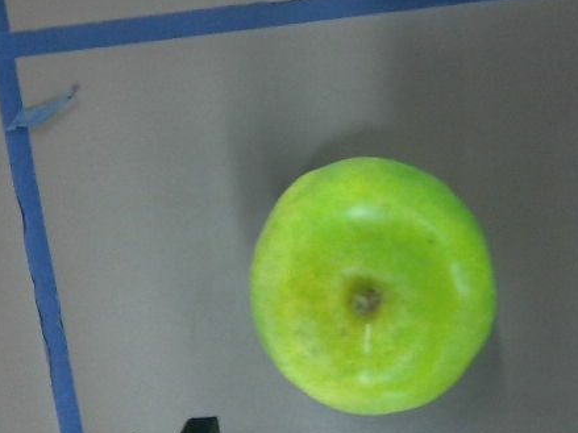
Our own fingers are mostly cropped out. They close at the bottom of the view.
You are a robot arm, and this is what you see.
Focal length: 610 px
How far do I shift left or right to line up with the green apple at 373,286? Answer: 0.7cm left, roughly.
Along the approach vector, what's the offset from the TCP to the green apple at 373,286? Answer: The green apple at 373,286 is 1.9cm ahead.
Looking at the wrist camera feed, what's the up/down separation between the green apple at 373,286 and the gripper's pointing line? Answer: It's 3.3cm up.
